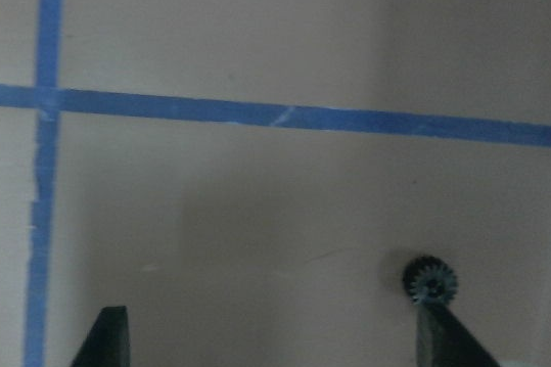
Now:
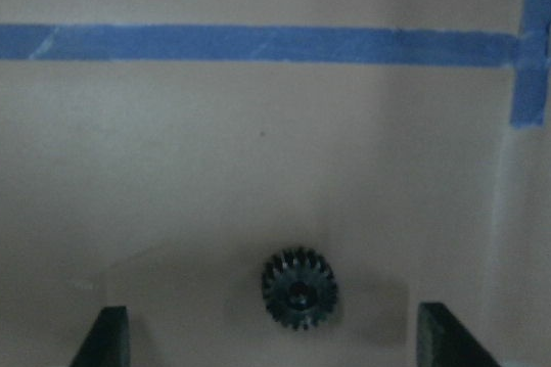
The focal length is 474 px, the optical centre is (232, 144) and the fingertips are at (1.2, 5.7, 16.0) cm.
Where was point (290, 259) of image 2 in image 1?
[427, 264]
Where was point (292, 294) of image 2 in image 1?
[428, 286]
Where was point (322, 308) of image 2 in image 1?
[447, 296]
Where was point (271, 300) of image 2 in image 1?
[416, 289]
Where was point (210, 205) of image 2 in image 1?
[375, 226]
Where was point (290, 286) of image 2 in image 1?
[428, 281]
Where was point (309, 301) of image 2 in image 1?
[438, 291]
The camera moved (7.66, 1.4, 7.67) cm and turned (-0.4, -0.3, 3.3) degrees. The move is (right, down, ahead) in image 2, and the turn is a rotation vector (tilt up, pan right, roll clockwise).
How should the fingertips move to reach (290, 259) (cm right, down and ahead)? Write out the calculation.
Match in image 1: (427, 264)
Lens distortion: small
Corrected for the turn = (427, 264) rotated by (0.4, 0.3, -3.3) degrees = (436, 249)
Shift in x = 436 − 290 = 146 px
Pixels from centre = 436 − 232 = 204 px
Depth = (focal length × move right − pixels from centre × move ahead) / shift = (474 × 7.66 − 204 × 7.67) / 146 = (3630.84 − 1564.68) / 146 = 2066.16 / 146 = 14.2 cm
Right of the camera = (x − centre x) × depth / focal length = (290 − 232) × 14.2 / 474 = 1.7 cm
Down from the camera = (y − centre y) × depth / focal length = (259 − 144) × 14.2 / 474 = 3.4 cm
Offset = (right, down, depth) − fingertips = (1.7, 3.4, 14.2) − (1.2, 5.7, 16.0) = (0.5, -2.3, -1.8) cm
Is that point where the fingertips would close? no
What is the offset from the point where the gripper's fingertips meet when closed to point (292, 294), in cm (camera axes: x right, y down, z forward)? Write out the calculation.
Match in image 1: (428, 286)
Lens distortion: small
Corrected for the turn = (428, 286) rotated by (0.4, 0.3, -3.3) degrees = (438, 271)
Shift in x = 438 − 292 = 146 px
Pixels from centre = 438 − 232 = 206 px
Depth = (focal length × move right − pixels from centre × move ahead) / shift = (474 × 7.66 − 206 × 7.67) / 146 = (3630.84 − 1580.02) / 146 = 2050.82 / 146 = 14.0 cm
Right of the camera = (x − centre x) × depth / focal length = (292 − 232) × 14.0 / 474 = 1.8 cm
Down from the camera = (y − centre y) × depth / focal length = (294 − 144) × 14.0 / 474 = 4.4 cm
Offset = (right, down, depth) − fingertips = (1.8, 4.4, 14.0) − (1.2, 5.7, 16.0) = (0.6, -1.3, -2.0) cm
Is that point where the fingertips would close? maybe
